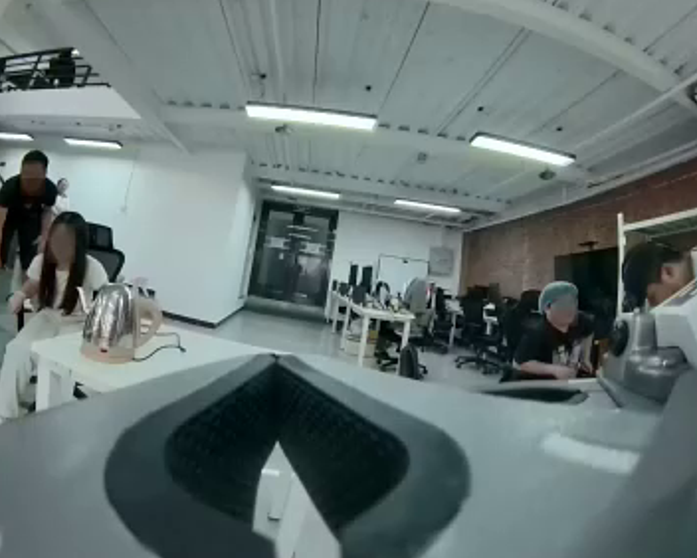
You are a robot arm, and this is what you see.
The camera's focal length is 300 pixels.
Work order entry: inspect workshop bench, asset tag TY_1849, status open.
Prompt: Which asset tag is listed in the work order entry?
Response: The asset tag listed is TY_1849.

Prompt: Quick one: the spot at pixel (171, 190) or the spot at pixel (109, 76), which is farther out from the camera?
Response: spot at pixel (171, 190)

Prompt: Which one is closer to the lens, the spot at pixel (260, 222) or the kettle at (111, 321), in this image?
Response: kettle at (111, 321)

Prompt: Not the pixel distance, the real one: how far is the spot at pixel (460, 24) from the spot at pixel (260, 222)? (in m) Digits only.
Response: 3.98

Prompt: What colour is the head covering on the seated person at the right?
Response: Teal or blue-green

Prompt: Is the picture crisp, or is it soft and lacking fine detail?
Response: It is soft and lacks fine detail.

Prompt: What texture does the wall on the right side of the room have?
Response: It has a brick texture.

